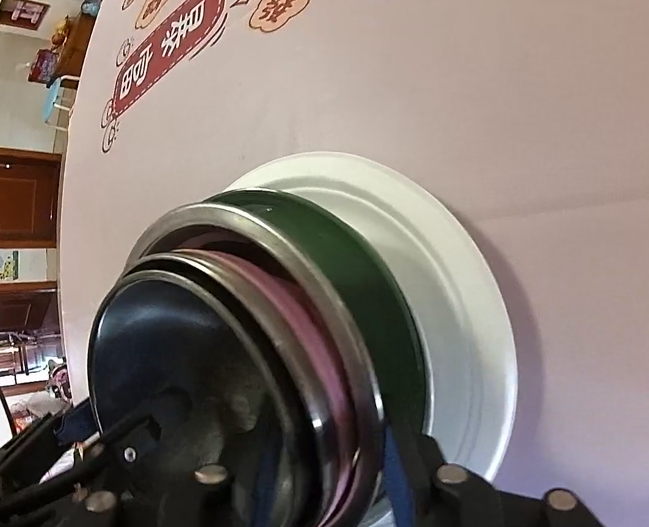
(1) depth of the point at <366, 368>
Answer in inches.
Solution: 4.1 inches
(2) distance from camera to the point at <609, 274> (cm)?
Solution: 12.0 centimetres
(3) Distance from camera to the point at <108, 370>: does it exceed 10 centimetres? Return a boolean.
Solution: True
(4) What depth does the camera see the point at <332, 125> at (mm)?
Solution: 199 millimetres
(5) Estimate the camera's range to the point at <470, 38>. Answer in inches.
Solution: 6.1 inches
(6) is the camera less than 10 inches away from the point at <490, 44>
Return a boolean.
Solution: True
